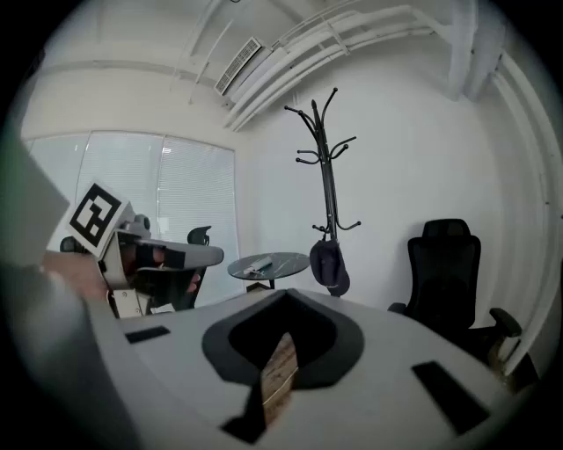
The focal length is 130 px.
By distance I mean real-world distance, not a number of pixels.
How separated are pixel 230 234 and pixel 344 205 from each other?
63.70 inches

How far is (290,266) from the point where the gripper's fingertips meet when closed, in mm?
1038

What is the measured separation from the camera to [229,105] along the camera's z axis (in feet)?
6.250

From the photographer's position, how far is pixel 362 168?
995 mm

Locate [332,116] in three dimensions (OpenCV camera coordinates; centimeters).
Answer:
(51.4, -111.5, 111.6)

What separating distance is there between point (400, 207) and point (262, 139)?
210.4 centimetres

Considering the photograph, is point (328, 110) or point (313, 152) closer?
point (313, 152)

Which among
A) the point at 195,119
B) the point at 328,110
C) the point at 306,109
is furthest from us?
the point at 195,119

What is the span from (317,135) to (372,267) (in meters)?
1.078

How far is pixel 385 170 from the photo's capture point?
0.866m

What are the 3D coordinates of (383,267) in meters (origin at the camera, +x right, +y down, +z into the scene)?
(0.818, 0.366, 0.913)

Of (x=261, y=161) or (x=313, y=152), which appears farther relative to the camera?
(x=261, y=161)

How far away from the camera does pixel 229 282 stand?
6.174 feet

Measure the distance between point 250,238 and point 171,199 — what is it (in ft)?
4.223

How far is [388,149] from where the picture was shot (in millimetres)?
827

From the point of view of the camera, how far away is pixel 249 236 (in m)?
2.134

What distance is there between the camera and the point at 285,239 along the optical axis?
1676 mm

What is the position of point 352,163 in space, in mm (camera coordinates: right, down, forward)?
(615, -532, 1053)

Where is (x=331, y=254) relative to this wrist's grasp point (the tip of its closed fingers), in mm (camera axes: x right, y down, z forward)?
(196, 71, 396)

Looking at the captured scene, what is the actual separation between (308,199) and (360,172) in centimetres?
58.9

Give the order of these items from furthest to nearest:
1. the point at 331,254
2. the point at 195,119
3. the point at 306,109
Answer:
the point at 195,119 > the point at 306,109 > the point at 331,254

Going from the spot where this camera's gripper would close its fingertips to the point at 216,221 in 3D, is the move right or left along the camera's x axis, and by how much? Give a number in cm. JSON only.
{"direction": "left", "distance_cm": 96.9}

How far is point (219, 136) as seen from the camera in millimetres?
1850

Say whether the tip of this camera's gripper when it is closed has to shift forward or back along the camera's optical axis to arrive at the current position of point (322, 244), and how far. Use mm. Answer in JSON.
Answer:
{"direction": "forward", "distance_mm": 410}

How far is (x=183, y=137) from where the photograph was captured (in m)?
1.460

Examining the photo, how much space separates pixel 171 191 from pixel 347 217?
6.800ft

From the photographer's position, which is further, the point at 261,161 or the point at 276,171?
the point at 261,161
